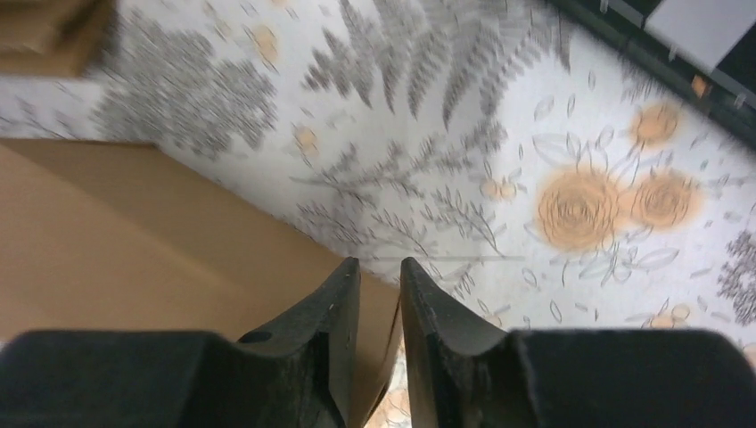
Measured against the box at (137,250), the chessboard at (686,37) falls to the right in the image.
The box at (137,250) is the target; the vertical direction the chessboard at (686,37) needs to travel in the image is down.
